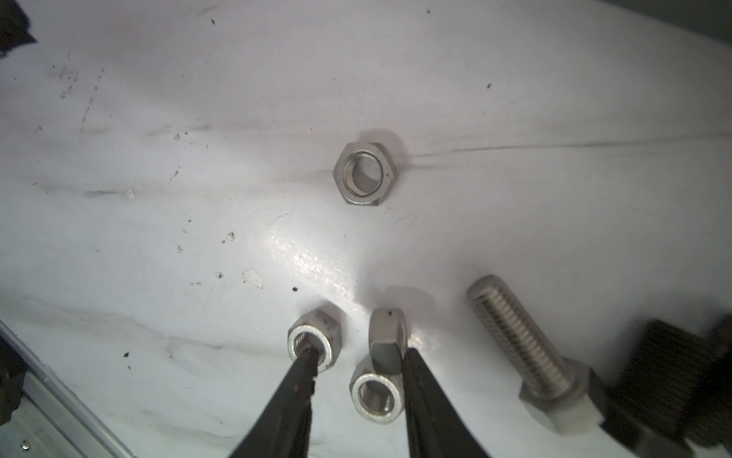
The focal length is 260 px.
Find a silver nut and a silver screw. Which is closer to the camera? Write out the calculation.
Silver nut: at (364, 172), depth: about 11.5 cm
Silver screw: at (540, 365), depth: about 9.0 cm
Comparison: 9.0 < 11.5
Answer: silver screw
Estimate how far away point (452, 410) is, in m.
0.065
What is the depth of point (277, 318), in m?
0.139
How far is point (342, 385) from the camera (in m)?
0.134
